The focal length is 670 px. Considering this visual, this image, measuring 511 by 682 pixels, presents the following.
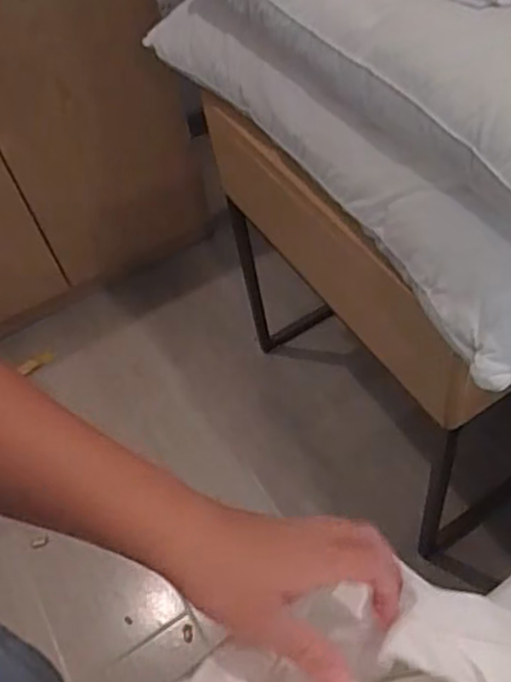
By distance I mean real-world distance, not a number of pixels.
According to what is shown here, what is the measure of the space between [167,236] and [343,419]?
56.8cm

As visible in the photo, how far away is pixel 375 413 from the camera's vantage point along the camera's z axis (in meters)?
1.289

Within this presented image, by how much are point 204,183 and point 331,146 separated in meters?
0.730

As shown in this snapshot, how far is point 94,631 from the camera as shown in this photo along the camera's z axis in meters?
1.151

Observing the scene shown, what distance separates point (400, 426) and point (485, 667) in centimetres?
91.3

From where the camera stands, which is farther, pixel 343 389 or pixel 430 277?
pixel 343 389

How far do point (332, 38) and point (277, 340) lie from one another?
861mm

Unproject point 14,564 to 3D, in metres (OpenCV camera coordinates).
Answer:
(-0.404, 0.374, 1.204)

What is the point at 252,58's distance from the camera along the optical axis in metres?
0.757

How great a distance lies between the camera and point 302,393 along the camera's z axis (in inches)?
53.68

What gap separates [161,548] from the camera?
35.5 cm

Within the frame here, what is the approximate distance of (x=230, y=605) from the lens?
0.351 metres

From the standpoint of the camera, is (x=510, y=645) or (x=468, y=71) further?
(x=468, y=71)

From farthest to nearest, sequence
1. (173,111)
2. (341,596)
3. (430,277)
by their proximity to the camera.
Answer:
(173,111) > (430,277) > (341,596)

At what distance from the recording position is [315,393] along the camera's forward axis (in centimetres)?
135.5

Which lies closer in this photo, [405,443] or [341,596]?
[341,596]

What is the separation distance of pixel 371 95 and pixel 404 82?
0.048 meters

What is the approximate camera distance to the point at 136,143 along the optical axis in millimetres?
1254

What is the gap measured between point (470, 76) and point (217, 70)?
41.5 centimetres

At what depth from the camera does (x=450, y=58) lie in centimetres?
51.3

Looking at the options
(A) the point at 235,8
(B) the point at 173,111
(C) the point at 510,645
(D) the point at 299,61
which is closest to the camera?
(C) the point at 510,645

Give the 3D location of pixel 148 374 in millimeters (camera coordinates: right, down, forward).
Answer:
(-226, 69, 1466)

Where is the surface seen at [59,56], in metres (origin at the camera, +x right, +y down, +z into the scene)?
(-0.314, -0.459, 1.076)
